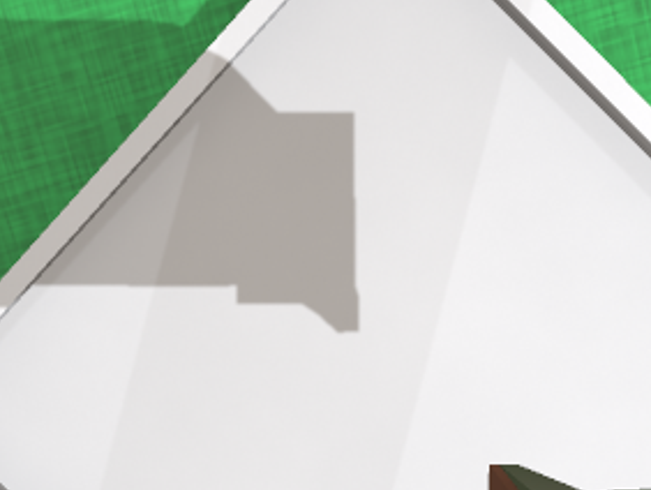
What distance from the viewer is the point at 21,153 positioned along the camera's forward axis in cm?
19.5

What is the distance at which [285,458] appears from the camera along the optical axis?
0.202 m

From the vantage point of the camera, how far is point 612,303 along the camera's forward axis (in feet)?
0.669

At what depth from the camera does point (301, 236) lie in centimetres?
19.8

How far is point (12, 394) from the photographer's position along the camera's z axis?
0.645 ft

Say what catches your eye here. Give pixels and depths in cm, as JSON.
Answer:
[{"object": "tray", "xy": [435, 294], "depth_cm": 20.1}]

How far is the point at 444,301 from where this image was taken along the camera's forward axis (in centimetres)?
20.1

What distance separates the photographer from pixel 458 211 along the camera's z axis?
20.0cm
